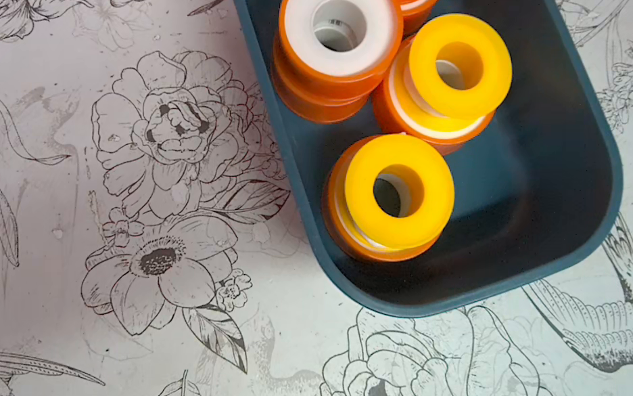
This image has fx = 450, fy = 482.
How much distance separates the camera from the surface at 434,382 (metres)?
0.290 metres from the camera.
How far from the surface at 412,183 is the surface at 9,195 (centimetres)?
Just about 25.0 centimetres.
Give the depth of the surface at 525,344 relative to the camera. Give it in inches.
Estimated at 11.8 inches.
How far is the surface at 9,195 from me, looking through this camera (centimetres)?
The camera is 27.2 centimetres from the surface at 9,195.
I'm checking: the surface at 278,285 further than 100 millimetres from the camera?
Yes
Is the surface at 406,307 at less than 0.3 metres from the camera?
Yes
